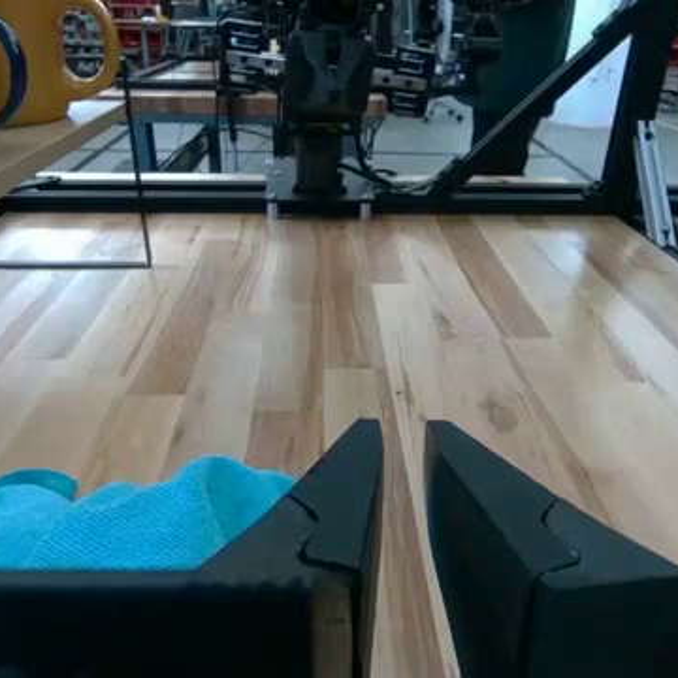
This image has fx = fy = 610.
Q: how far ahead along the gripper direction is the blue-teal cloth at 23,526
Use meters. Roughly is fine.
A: Around 0.10 m forward.
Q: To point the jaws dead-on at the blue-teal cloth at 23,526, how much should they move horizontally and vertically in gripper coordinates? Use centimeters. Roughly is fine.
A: Move the gripper 14 cm left and 9 cm down.
